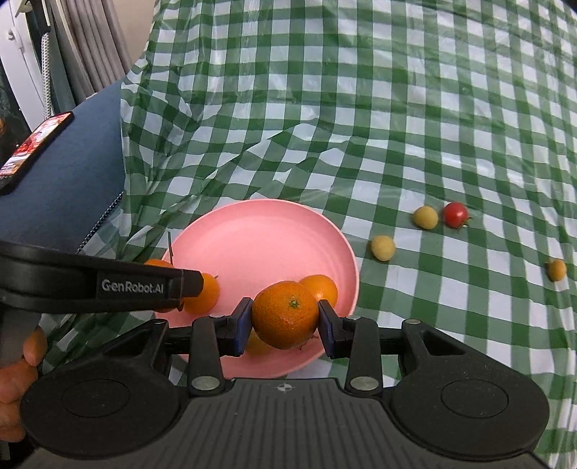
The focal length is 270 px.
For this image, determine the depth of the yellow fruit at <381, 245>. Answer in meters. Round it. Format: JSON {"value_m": 0.27}
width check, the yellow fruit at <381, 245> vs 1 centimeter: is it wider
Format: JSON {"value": true}
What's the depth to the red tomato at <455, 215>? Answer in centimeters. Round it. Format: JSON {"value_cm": 27}
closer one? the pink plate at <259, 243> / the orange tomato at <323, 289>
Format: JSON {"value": "orange tomato"}
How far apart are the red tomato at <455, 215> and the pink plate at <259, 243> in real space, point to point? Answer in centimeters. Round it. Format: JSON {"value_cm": 23}
